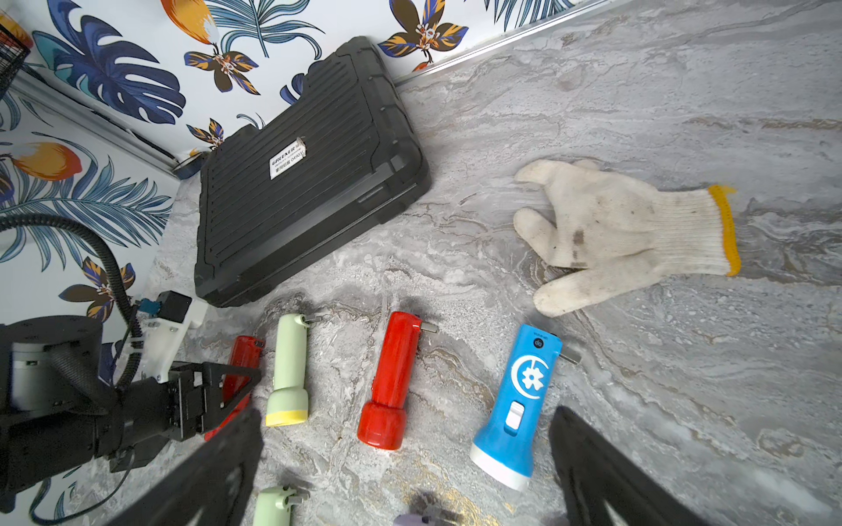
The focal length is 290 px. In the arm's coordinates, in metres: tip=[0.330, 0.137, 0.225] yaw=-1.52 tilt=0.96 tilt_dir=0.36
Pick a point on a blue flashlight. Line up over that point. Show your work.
Blue flashlight: pixel (518, 399)
Where the gripper would land: (498, 412)
Error right in the picture ≈ 0.017 m
Error up in the picture ≈ 0.009 m
Picture right, in the arm's axes = (cos(yaw), sin(yaw)) = (cos(-1.52), sin(-1.52)) = (0.051, -0.999)
Picture up, in the arm's axes = (-sin(yaw), cos(yaw)) = (0.999, 0.051)
Move = error right × picture right + error up × picture up = 0.017 × (0.051, -0.999) + 0.009 × (0.999, 0.051) = (0.010, -0.017) m
Goal = tip + move = (0.330, 0.137) + (0.010, -0.017) = (0.340, 0.120) m
Length of the move = √(0.010² + (-0.017)²) = 0.01972 m
Lined up before moving (within 0.02 m)? 0.01972 < 0.02, so yes
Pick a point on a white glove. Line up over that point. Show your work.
White glove: pixel (623, 233)
Where the gripper would land: (498, 412)
Error right in the picture ≈ 0.126 m
Error up in the picture ≈ 0.138 m
Picture right, in the arm's axes = (cos(yaw), sin(yaw)) = (cos(-1.52), sin(-1.52)) = (0.051, -0.999)
Picture up, in the arm's axes = (-sin(yaw), cos(yaw)) = (0.999, 0.051)
Move = error right × picture right + error up × picture up = 0.126 × (0.051, -0.999) + 0.138 × (0.999, 0.051) = (0.144, -0.119) m
Goal = tip + move = (0.330, 0.137) + (0.144, -0.119) = (0.474, 0.018) m
Length of the move = √(0.144² + (-0.119)²) = 0.187 m
Lined up before moving (within 0.02 m)? 0.187 ≥ 0.02, so no
